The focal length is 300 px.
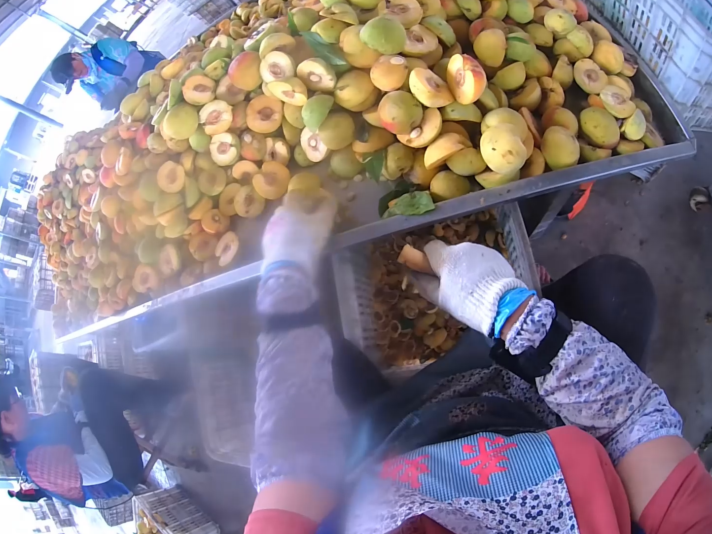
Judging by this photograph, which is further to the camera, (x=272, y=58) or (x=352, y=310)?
(x=352, y=310)

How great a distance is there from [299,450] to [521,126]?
439 mm

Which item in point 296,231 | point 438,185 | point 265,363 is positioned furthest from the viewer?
point 438,185

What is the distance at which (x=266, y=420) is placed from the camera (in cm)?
27.1

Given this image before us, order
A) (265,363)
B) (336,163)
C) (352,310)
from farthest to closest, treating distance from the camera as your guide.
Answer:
(352,310)
(336,163)
(265,363)

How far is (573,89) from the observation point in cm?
33.1

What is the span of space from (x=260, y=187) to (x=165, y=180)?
0.606 ft

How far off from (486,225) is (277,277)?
1.637 feet

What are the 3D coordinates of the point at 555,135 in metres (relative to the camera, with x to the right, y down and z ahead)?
(0.247, -0.163, 0.289)

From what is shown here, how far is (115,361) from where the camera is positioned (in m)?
1.04

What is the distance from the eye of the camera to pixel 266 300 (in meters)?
0.30

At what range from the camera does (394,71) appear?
0.32 m

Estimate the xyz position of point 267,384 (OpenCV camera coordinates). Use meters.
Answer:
(-0.091, 0.120, 0.286)

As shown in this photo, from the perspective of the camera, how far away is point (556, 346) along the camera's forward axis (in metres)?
0.24

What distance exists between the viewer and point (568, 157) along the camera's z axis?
29.1cm

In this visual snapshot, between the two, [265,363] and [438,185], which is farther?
[438,185]

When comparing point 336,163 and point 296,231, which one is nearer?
point 296,231

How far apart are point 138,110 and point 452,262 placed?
26.83 inches

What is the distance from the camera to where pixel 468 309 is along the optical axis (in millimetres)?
285

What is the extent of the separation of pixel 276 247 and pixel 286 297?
0.226 ft

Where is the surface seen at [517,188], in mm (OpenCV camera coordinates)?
(191, -93, 314)

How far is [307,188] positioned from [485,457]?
419 millimetres

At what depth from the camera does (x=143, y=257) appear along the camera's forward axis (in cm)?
49.5
